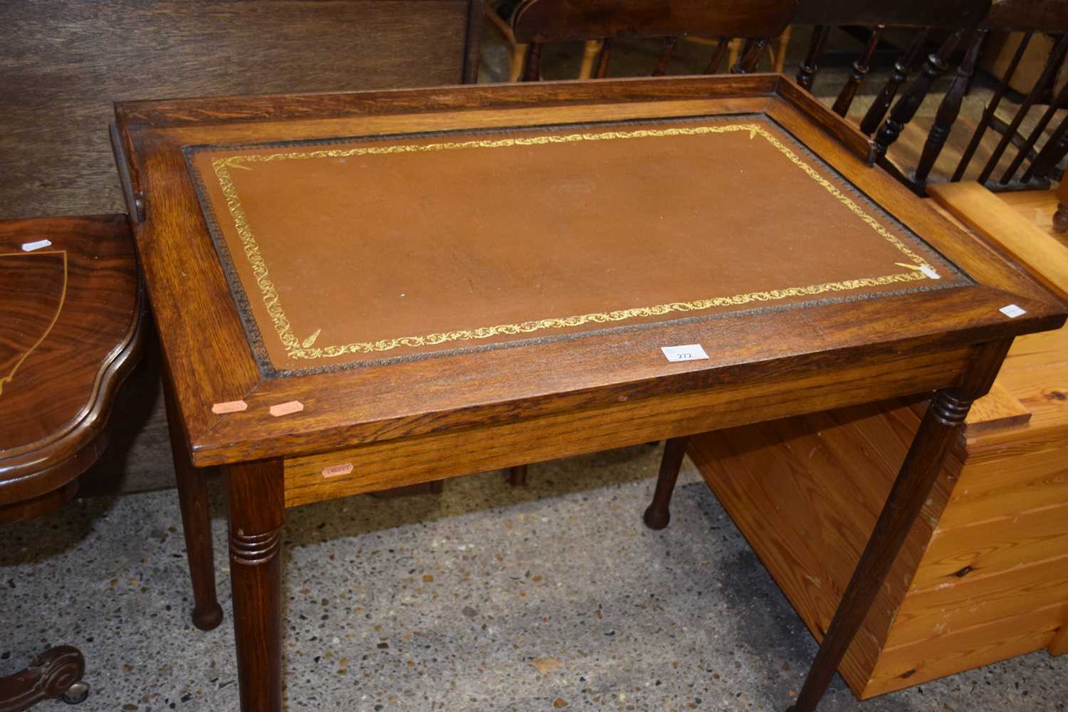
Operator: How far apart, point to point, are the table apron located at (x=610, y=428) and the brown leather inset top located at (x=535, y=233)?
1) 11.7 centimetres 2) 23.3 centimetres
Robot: 2) 23.3 centimetres
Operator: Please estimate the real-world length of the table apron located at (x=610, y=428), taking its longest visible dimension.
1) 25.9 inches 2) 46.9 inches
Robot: 1) 25.9 inches
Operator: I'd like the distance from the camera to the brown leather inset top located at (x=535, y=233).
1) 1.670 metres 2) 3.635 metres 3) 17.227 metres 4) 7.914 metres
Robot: 1) 1.670 metres
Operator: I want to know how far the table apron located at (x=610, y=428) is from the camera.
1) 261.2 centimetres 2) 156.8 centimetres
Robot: 2) 156.8 centimetres
